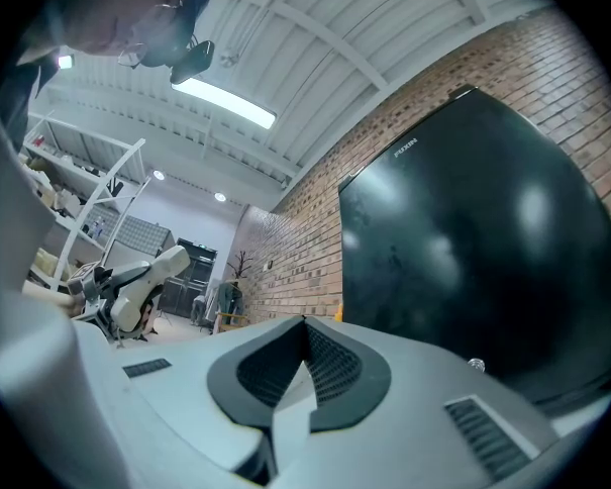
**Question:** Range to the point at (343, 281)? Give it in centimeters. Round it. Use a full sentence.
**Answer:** Looking through the camera, the point at (343, 281) is about 29 centimeters away.

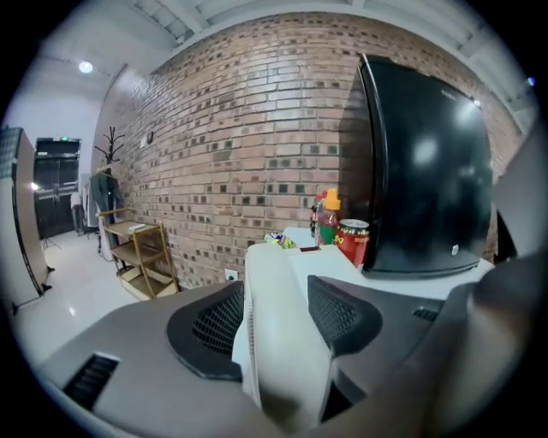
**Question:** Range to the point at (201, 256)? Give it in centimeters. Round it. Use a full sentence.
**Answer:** Looking through the camera, the point at (201, 256) is about 80 centimeters away.

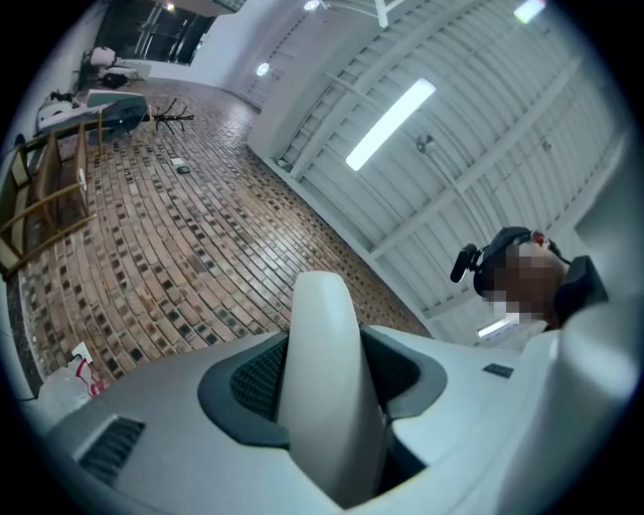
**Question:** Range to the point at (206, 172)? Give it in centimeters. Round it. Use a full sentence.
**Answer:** Looking through the camera, the point at (206, 172) is about 99 centimeters away.

